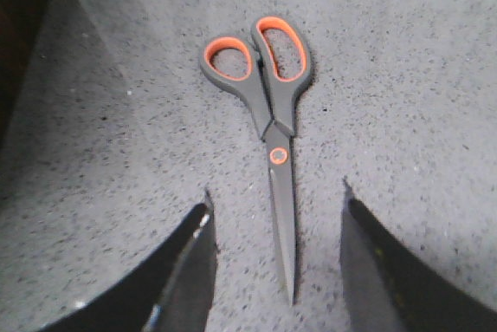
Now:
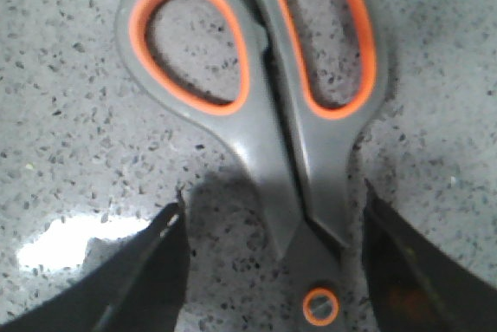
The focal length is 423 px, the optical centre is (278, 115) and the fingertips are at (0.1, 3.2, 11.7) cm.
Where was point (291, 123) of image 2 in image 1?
[268, 86]
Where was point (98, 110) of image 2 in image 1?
[198, 80]
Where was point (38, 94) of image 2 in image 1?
[173, 76]
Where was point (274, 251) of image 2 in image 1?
[259, 134]
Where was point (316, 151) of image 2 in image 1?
[278, 93]
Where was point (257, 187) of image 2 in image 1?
[251, 108]
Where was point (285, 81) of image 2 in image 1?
[266, 70]
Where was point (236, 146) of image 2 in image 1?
[244, 92]
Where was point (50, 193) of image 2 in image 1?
[176, 110]
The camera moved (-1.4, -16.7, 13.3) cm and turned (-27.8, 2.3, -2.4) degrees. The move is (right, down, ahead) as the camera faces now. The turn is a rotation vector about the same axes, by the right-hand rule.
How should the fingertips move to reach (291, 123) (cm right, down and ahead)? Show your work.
Match in image 1: (268, 86)
Lens distortion: small
With the camera's turn undone = (268, 86) rotated by (27.8, -2.3, 2.4) degrees = (254, -148)
Shift in y = -148 − 123 = -271 px
Pixels from centre = -148 − 115 = -263 px
Depth = (focal length × move down − pixels from centre × move ahead) / shift = (423 × (-16.7) − (-263) × 13.3) / (-271) = (-7064.1 − (-3497.9)) / (-271) = -3566.2 / (-271) = 13.2 cm
Right of the camera = (x − centre x) × depth / focal length = (291 − 278) × 13.2 / 423 = 0.4 cm
Down from the camera = (y − centre y) × depth / focal length = (123 − 115) × 13.2 / 423 = 0.2 cm
From the fingertips = (right, down, depth) − fingertips = (0.4, 0.2, 13.2) − (0.1, 3.2, 11.7) = (0.3, -3.0, 1.5) cm
Between the fingers? no
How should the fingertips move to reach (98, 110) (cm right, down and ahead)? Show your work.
Match in image 1: (198, 80)
Lens distortion: small
With the camera's turn undone = (198, 80) rotated by (27.8, -2.3, 2.4) degrees = (170, -161)
Shift in y = -161 − 110 = -271 px
Pixels from centre = -161 − 115 = -276 px
Depth = (focal length × move down − pixels from centre × move ahead) / shift = (423 × (-16.7) − (-276) × 13.3) / (-271) = (-7064.1 − (-3670.8)) / (-271) = -3393.3 / (-271) = 12.5 cm
Right of the camera = (x − centre x) × depth / focal length = (98 − 278) × 12.5 / 423 = -5.3 cm
Down from the camera = (y − centre y) × depth / focal length = (110 − 115) × 12.5 / 423 = -0.1 cm
From the fingertips = (right, down, depth) − fingertips = (-5.3, -0.1, 12.5) − (0.1, 3.2, 11.7) = (-5.4, -3.3, 0.8) cm
Between the fingers? no
